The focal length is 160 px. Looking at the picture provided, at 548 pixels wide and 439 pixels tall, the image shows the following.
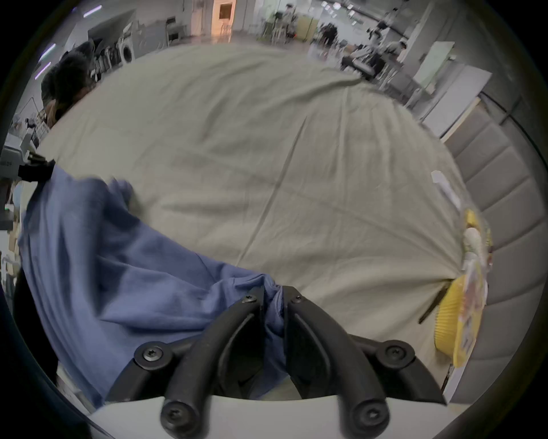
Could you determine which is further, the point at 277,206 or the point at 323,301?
the point at 277,206

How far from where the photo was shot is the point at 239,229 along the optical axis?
0.445 ft

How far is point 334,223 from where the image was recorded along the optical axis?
0.153m

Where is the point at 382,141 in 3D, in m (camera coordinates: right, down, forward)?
(0.203, -0.146, 0.237)

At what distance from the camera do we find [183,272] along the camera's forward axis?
0.119 metres

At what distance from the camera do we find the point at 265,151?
0.170 meters

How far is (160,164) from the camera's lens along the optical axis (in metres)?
0.143

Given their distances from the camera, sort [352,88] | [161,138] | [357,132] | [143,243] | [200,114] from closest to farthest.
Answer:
[143,243], [161,138], [200,114], [357,132], [352,88]

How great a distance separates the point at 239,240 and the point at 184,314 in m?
0.076

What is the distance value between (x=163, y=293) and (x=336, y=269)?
0.151 metres

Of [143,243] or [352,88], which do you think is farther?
[352,88]

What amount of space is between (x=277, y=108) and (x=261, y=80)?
0.120m

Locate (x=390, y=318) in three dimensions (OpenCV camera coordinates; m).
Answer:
(0.127, 0.107, 0.125)

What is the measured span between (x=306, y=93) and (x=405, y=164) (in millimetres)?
233

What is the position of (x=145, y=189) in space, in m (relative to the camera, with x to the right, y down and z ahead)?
(-0.133, -0.031, 0.130)

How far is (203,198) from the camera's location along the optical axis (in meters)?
0.139

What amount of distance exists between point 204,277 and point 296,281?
0.076m

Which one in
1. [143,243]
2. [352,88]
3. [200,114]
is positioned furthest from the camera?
[352,88]

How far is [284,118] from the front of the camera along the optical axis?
20.1 cm

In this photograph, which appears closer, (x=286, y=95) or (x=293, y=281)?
(x=293, y=281)

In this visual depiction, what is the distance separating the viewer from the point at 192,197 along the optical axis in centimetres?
13.7

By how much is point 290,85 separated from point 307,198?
0.893 feet

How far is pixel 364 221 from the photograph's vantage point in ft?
0.529
